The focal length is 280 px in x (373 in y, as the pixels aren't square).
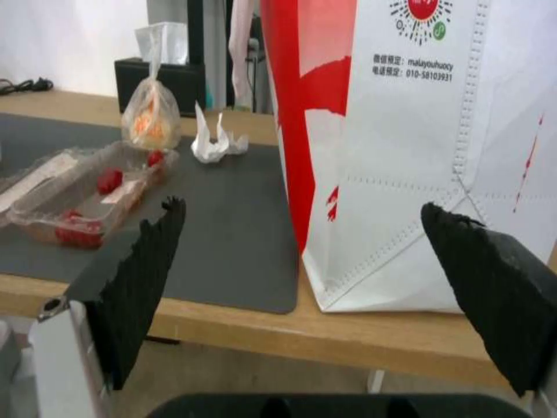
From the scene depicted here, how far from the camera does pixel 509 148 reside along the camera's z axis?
0.214 metres

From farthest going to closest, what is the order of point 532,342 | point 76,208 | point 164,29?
point 164,29, point 76,208, point 532,342

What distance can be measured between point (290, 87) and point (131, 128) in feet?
1.227

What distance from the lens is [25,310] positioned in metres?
0.267

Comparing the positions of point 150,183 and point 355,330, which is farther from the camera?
point 150,183

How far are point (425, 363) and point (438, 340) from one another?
20 mm

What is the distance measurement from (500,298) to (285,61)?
20.5 centimetres

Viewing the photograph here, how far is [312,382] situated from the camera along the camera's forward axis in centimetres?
113.1

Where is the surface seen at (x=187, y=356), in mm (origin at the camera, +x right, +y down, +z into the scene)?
(-375, 444, 1141)

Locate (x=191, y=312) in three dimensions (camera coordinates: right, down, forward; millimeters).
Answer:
(-80, 70, 258)

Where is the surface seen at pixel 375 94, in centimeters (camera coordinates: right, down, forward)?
(7.1, -6.4, 20.8)

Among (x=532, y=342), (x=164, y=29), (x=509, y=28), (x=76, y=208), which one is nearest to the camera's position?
(x=532, y=342)

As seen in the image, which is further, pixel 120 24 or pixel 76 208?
pixel 120 24

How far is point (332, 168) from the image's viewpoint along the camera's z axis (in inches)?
8.98

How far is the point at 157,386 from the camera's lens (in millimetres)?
1044

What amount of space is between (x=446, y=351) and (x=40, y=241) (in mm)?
418

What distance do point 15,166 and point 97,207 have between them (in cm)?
19.6

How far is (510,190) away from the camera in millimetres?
223

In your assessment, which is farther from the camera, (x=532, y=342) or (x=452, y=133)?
(x=452, y=133)

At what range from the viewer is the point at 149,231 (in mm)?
98

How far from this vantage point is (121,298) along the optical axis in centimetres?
8.0

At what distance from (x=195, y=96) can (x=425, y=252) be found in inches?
25.17

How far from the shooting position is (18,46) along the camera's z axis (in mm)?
856
